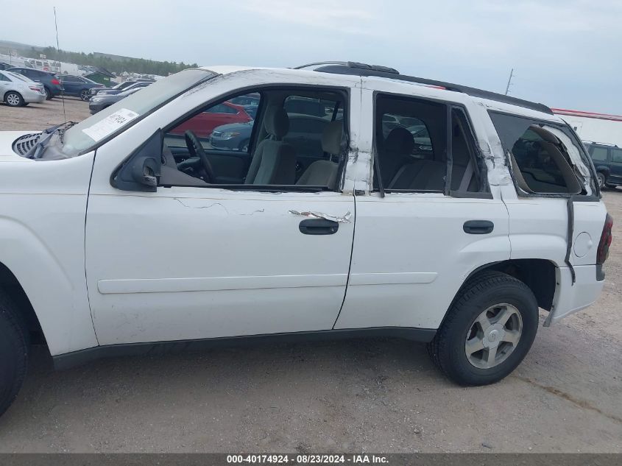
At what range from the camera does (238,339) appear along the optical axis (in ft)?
10.0

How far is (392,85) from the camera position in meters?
3.23

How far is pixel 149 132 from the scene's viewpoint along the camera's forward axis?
2713 millimetres

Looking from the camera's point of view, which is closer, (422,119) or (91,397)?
(91,397)

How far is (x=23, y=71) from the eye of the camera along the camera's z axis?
2712cm

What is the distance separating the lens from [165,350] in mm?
2926

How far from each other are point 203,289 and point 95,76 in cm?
3711

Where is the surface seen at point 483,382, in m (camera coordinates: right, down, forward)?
(1.17, 1.01, 3.70)

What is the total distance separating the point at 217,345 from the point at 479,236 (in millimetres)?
1695

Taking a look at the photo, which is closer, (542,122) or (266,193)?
(266,193)

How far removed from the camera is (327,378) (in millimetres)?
3635

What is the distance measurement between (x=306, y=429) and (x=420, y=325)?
96 centimetres

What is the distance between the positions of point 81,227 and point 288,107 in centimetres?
218

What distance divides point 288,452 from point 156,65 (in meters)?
76.8

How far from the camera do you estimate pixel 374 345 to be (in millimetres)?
4215

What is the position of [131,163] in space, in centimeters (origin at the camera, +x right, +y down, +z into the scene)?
(-87, -34, 265)

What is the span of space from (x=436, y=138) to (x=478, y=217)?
86 cm

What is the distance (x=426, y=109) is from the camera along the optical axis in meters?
3.84

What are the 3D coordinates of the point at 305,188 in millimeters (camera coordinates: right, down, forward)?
(-28, -244, 3020)

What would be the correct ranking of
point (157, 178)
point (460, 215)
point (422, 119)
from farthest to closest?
point (422, 119)
point (460, 215)
point (157, 178)

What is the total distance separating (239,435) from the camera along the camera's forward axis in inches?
116

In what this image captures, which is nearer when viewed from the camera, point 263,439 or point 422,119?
point 263,439

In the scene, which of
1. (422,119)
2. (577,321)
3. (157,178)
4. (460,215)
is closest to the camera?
(157,178)
